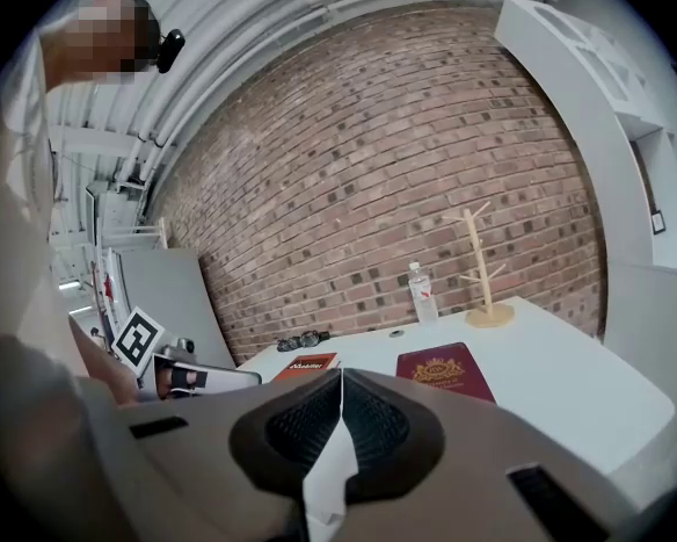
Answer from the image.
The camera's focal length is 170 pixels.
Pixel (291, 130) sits 74.1 cm from the camera.
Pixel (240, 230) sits 91.9 cm from the camera.
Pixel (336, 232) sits 72.1 cm from the camera.
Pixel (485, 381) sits 19.5 cm from the camera.
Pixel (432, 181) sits 56.8 cm from the camera.
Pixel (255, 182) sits 84.6 cm from the camera.
